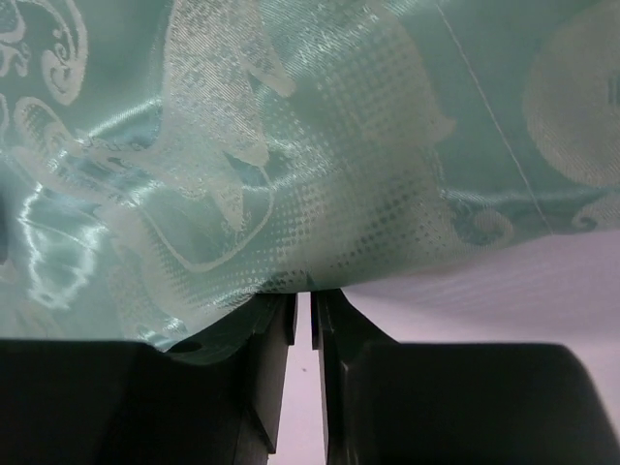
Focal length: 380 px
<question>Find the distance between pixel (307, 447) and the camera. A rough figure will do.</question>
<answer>237 mm.</answer>
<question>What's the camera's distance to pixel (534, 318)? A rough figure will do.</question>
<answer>123 mm.</answer>
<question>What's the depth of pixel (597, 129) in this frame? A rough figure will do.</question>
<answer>82 mm.</answer>
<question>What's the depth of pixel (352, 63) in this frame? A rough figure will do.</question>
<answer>86 mm.</answer>
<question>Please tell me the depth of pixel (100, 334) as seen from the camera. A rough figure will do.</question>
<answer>218 mm.</answer>
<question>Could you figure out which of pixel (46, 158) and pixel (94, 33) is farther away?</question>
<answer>Pixel (46, 158).</answer>
